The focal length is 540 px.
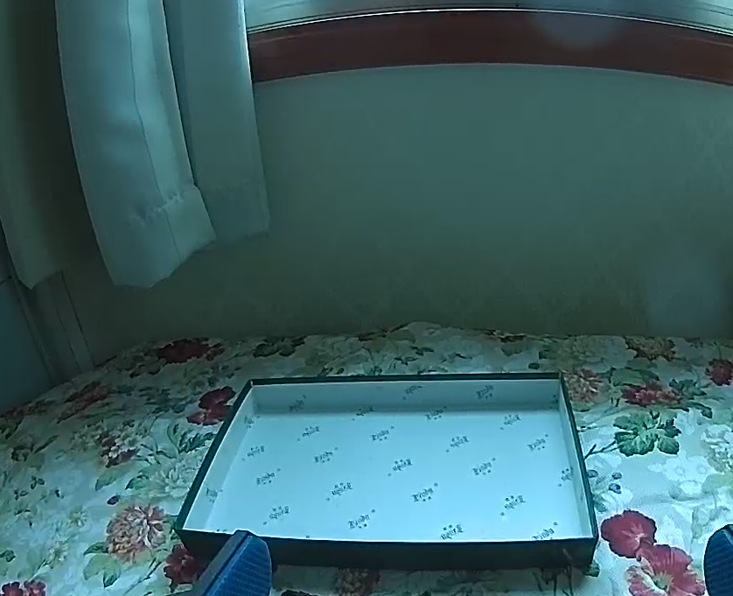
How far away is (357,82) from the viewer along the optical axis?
0.654 meters

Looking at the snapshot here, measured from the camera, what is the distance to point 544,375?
19.92 inches

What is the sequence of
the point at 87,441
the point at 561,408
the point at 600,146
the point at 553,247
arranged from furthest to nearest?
the point at 553,247
the point at 600,146
the point at 87,441
the point at 561,408

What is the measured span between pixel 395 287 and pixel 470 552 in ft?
1.505

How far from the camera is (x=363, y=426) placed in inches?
20.57

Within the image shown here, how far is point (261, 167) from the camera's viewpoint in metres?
0.669

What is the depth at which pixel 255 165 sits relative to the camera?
661 millimetres

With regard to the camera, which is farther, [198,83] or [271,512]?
[198,83]

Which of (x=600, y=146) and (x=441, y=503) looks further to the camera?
(x=600, y=146)

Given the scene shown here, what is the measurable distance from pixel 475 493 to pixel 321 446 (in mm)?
160

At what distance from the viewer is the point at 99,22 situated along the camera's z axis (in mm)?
470

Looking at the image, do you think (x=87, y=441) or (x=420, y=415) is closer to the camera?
(x=420, y=415)

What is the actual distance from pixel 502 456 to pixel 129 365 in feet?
1.871

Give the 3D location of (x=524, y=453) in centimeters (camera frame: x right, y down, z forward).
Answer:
(14.1, 14.0, 45.4)

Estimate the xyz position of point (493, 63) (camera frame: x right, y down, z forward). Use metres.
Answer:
(0.142, -0.297, 0.612)

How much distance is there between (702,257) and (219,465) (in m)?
0.667

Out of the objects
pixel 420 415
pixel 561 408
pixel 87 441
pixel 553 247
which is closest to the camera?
pixel 561 408

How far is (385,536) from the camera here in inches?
15.51

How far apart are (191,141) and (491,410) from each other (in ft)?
1.508

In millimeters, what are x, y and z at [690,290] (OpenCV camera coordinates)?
(457, -23, 668)

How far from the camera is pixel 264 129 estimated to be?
27.54 inches

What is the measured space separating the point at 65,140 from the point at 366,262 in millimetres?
491

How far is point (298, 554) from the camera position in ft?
1.216
